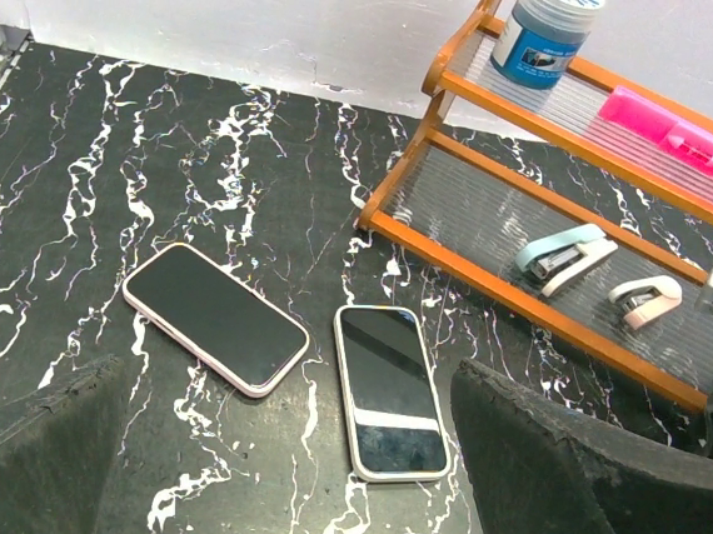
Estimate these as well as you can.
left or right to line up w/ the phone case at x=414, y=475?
right
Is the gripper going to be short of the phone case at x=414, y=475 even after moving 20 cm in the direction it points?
nope
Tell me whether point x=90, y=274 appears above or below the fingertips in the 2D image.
above
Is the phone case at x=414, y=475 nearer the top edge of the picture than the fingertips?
nope
